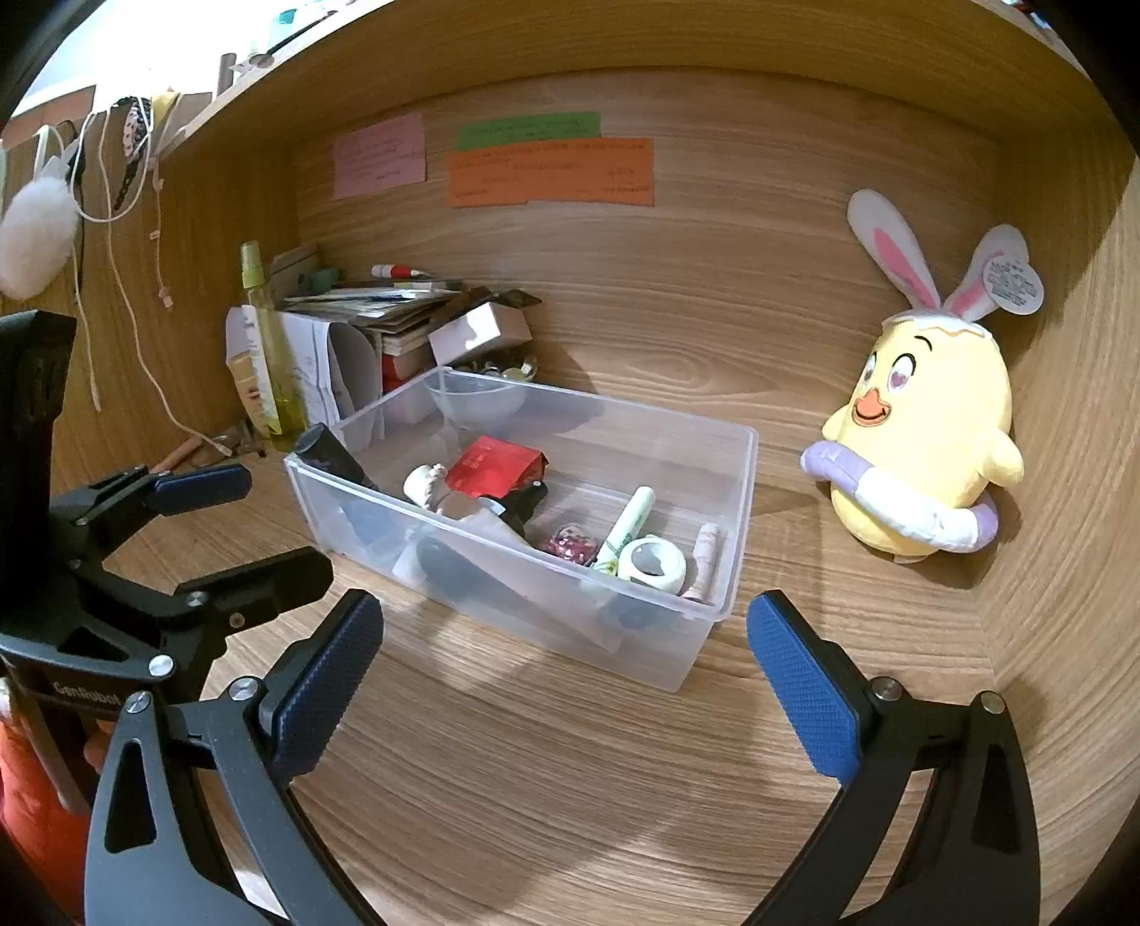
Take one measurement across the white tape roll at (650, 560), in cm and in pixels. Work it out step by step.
Real size ~ 3.8 cm
Edges: (621, 552), (685, 571)
Apparent size = sqrt((685 - 621)**2 + (571 - 552)**2) = 67 px
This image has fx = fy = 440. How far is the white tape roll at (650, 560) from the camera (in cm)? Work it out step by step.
Depth = focal length * real size / apparent size = 440 * 3.8 / 67 = 25.0 cm
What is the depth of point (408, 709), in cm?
18.7
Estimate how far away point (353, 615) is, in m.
0.088
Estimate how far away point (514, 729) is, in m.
0.181
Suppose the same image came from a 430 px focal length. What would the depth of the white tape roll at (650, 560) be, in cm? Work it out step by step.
Depth = focal length * real size / apparent size = 430 * 3.8 / 67 = 24.4 cm
